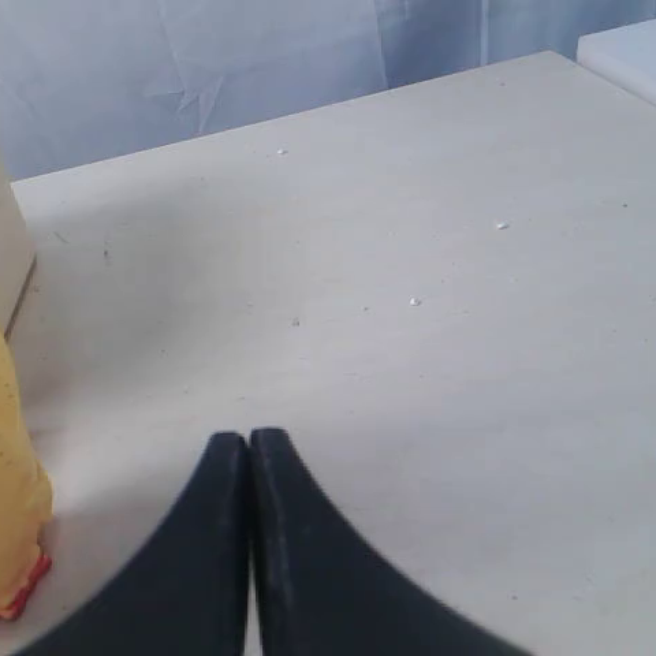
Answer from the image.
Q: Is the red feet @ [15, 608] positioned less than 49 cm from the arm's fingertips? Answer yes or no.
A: Yes
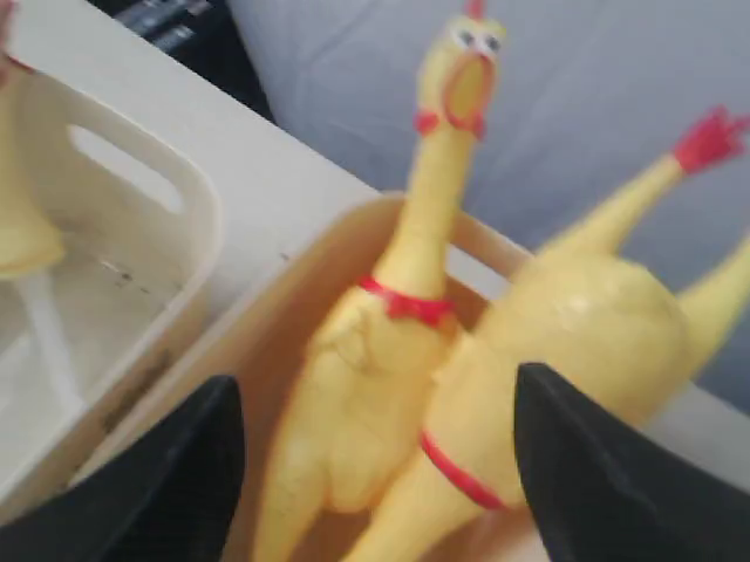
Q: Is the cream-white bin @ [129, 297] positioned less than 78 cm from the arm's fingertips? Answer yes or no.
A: Yes
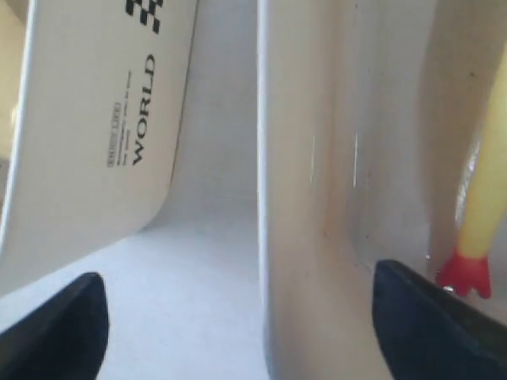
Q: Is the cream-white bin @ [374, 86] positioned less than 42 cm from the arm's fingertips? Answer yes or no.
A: Yes
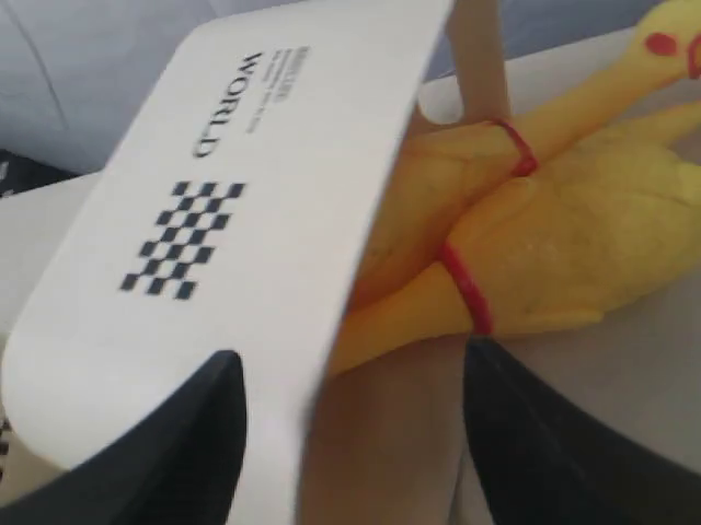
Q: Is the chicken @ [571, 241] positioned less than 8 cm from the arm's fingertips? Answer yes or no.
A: No
